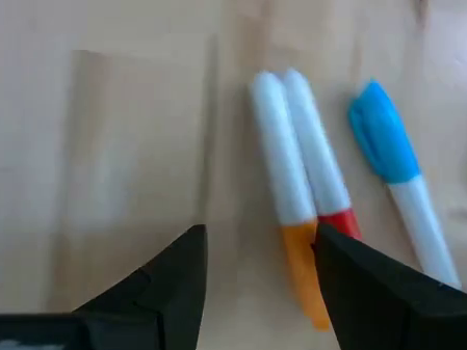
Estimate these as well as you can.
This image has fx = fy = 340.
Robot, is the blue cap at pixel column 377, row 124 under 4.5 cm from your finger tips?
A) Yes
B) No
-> B
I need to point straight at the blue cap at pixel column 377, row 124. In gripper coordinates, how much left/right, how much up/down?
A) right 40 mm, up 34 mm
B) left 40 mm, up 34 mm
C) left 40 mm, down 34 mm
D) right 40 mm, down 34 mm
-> A
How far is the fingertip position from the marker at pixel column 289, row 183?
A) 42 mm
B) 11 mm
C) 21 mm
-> C
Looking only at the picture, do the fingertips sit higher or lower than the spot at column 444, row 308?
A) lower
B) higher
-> B
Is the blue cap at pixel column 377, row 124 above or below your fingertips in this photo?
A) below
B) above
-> B
